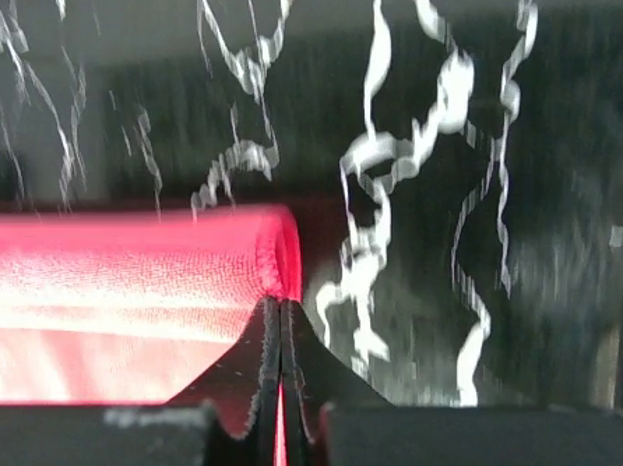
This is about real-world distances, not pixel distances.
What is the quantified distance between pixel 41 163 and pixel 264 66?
0.109m

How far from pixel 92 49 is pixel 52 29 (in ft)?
0.068

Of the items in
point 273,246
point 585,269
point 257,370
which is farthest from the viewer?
point 585,269

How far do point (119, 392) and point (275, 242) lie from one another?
13.3 centimetres

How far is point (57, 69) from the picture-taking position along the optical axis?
0.222 m

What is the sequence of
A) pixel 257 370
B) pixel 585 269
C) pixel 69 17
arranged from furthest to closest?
pixel 69 17 → pixel 585 269 → pixel 257 370

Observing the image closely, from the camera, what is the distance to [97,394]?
24.9 cm

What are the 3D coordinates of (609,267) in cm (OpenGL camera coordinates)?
(9.8, -1.1, -18.3)

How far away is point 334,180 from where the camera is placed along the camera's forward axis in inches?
7.91

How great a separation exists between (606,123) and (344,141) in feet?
0.276

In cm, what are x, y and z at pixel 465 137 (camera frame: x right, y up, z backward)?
(5.2, 3.2, -18.7)

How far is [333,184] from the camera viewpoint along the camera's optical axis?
0.661 feet

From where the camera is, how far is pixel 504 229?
0.189 meters

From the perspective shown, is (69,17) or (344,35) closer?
(344,35)

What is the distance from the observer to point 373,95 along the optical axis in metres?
0.192

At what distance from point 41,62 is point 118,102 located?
0.132 ft

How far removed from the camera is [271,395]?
3.28 inches

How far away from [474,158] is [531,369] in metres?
0.077

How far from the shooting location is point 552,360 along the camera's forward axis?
193 mm

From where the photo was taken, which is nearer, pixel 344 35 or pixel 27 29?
pixel 344 35

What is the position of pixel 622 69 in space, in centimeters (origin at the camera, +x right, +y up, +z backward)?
(9.6, 5.1, -17.3)

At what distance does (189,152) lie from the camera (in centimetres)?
21.4

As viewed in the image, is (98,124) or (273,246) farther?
(98,124)
